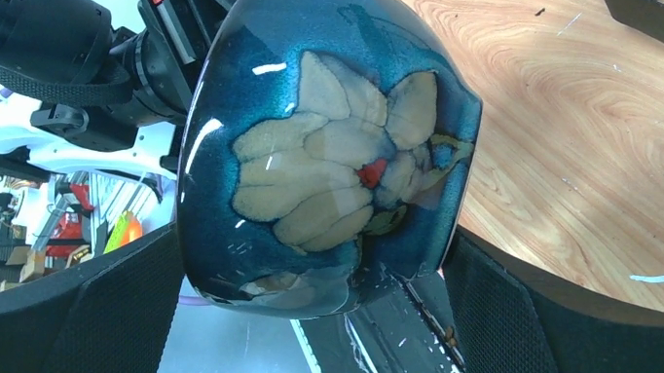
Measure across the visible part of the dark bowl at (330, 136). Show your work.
Actual size: about 7.5 cm
Edge pixels: (189, 117), (466, 180)
Size in the image = sqrt((466 - 189)^2 + (180 - 117)^2) = 284 px
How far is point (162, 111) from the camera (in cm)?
25.5
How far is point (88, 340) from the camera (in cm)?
8.7
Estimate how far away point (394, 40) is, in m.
0.106
